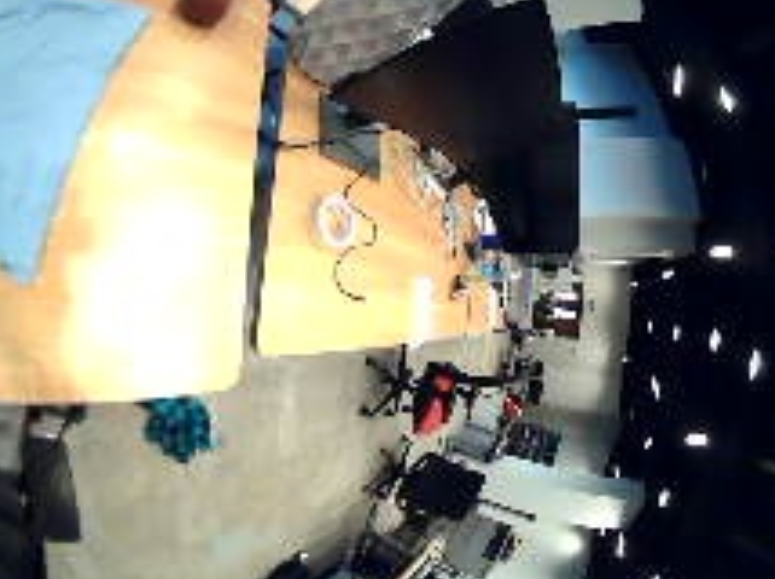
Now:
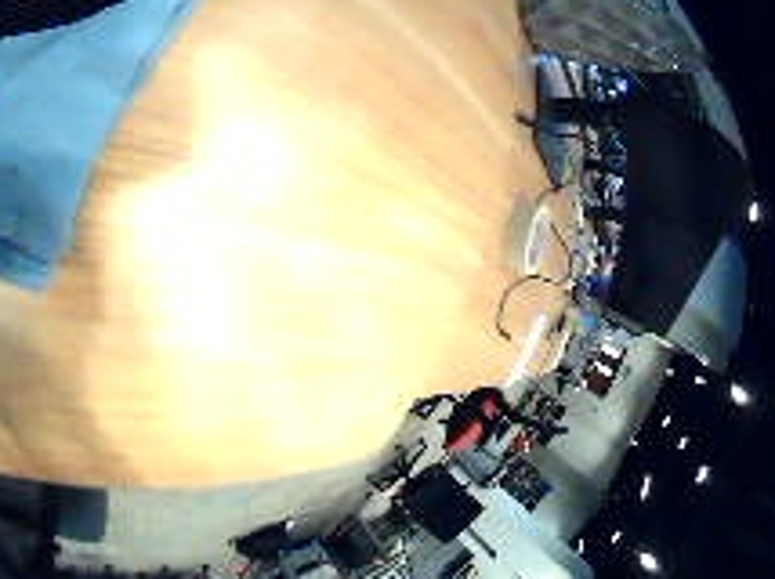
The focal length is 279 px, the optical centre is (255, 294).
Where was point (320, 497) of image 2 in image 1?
[323, 521]
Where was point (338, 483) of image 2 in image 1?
[335, 502]
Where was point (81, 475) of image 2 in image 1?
[41, 393]
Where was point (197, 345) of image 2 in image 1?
[84, 307]
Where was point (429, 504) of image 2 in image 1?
[435, 493]
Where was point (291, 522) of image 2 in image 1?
[305, 554]
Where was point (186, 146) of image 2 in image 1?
[66, 234]
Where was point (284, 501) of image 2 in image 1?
[287, 532]
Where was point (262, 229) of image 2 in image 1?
[99, 257]
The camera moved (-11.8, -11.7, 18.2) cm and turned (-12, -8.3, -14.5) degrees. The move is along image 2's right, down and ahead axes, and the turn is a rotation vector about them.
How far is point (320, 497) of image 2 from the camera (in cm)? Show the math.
In image 1: (323, 521)
Lens distortion: too large to triangulate
Depth by eye ≈ 189.0 cm
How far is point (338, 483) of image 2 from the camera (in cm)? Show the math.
In image 1: (335, 502)
Lens distortion: too large to triangulate
Depth by eye ≈ 189.7 cm
